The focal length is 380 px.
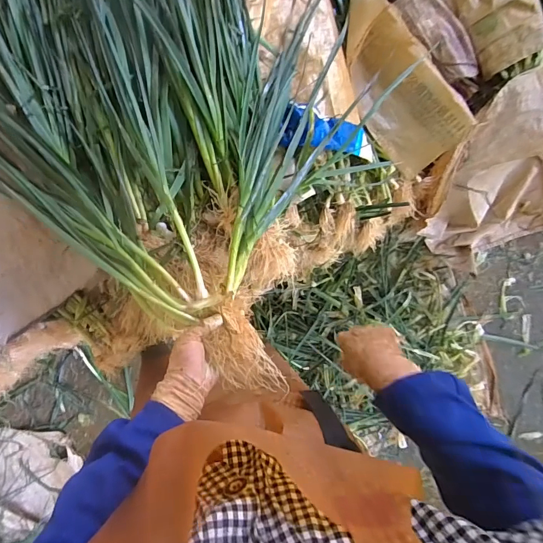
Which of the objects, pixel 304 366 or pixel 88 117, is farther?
pixel 304 366

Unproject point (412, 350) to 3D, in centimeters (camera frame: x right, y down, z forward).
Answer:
(49.4, 28.0, 141.9)

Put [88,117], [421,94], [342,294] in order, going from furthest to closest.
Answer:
[342,294], [421,94], [88,117]

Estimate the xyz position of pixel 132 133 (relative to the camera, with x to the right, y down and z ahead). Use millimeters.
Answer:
(-234, -232, 602)

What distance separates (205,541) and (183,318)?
315mm

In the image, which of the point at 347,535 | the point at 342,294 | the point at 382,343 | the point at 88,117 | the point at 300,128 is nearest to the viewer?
the point at 347,535

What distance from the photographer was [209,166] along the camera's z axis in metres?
0.673

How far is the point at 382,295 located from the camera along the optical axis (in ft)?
4.385

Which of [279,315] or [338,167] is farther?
[279,315]

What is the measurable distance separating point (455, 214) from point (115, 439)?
1269mm

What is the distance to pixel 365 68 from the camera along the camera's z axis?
2.982 ft

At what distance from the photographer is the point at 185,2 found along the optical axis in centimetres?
64.9

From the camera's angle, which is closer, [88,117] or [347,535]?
[347,535]

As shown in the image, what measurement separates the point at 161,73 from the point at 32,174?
28.7 cm

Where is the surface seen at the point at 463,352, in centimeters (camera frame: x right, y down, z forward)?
(71.4, 30.4, 152.4)

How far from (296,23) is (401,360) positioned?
70.0cm

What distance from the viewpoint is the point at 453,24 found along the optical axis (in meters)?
1.005

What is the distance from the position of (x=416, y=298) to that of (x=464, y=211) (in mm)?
334

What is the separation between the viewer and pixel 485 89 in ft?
3.450

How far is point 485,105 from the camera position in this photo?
0.996 meters

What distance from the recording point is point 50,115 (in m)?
0.630

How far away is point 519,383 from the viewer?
1.602 m

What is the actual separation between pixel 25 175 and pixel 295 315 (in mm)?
932
